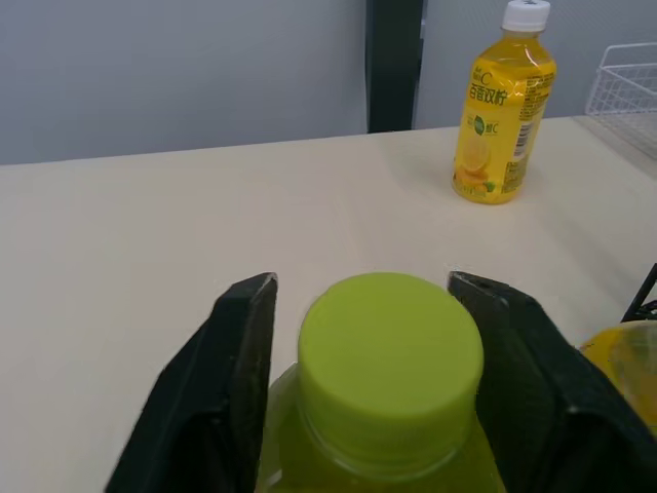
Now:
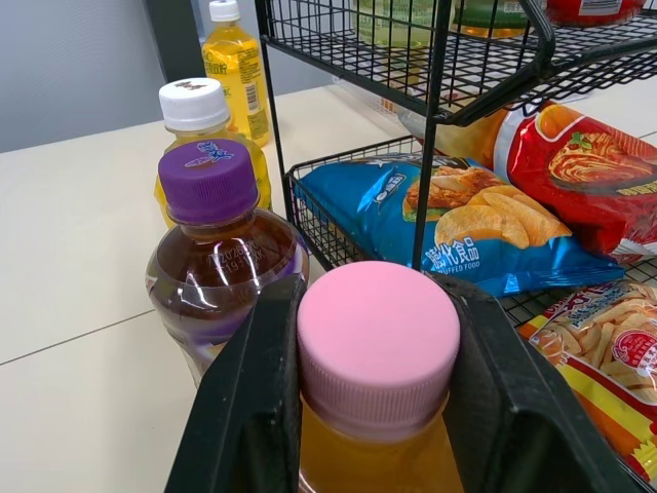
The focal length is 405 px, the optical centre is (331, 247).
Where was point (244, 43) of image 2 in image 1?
[543, 66]
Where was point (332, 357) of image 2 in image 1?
moved
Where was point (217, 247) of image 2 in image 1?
out of view
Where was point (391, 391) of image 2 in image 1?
moved
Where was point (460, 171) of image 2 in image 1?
out of view
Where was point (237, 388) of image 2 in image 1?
on the gripper
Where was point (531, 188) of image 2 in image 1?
out of view
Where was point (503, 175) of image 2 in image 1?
out of view
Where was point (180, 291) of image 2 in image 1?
out of view
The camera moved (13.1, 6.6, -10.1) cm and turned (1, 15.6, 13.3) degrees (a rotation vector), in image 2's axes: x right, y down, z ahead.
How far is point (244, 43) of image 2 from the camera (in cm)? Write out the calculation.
In image 1: (543, 66)
Lens distortion: small
With the camera's turn undone = (543, 66) rotated by (-1, -15.6, -13.3) degrees = (376, 61)
Disparity in x = 376 - 244 = 132 px
Pixels from centre = 376 - 331 = 45 px
Depth = (focal length * move right - pixels from centre * move ahead) / disparity = (405 * 13.1 - 45 * (-10.1)) / 132 = (5305.5 - (-454.5)) / 132 = 5760 / 132 = 43.6 cm
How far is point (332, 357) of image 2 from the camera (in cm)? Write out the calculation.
In image 1: it moved, so can't triangulate
Depth by eye ~ 6.7 cm
